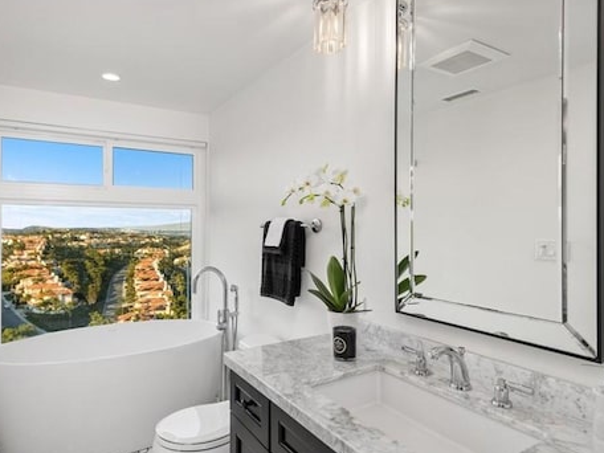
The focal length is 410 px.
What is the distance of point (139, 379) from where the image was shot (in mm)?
2472

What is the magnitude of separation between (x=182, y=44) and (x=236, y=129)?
946mm

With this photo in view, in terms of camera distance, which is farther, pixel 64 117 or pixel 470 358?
pixel 64 117

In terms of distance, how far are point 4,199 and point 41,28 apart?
1495 millimetres

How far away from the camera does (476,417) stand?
1183 mm

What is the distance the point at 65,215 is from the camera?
10.5ft

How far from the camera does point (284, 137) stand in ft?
8.19

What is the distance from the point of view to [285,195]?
2466 millimetres

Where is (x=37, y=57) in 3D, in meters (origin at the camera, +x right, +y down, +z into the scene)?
(-1.59, -1.01, 2.39)

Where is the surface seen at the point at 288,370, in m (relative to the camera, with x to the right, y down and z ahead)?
(-0.05, 0.50, 1.44)

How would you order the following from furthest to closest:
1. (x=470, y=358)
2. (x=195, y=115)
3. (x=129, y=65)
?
1. (x=195, y=115)
2. (x=129, y=65)
3. (x=470, y=358)

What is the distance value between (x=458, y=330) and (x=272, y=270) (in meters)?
1.18

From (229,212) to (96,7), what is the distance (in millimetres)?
1693

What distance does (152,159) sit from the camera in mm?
3542

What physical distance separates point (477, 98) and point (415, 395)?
997 mm

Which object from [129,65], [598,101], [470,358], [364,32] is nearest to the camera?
[598,101]

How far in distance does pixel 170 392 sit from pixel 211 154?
199 centimetres

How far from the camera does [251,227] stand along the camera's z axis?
2883 mm

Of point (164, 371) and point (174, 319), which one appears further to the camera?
point (174, 319)

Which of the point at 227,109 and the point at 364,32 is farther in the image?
the point at 227,109

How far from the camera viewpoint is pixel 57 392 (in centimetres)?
227

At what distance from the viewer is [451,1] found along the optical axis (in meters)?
1.46

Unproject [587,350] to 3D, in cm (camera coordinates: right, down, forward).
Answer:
(71, 31, 107)
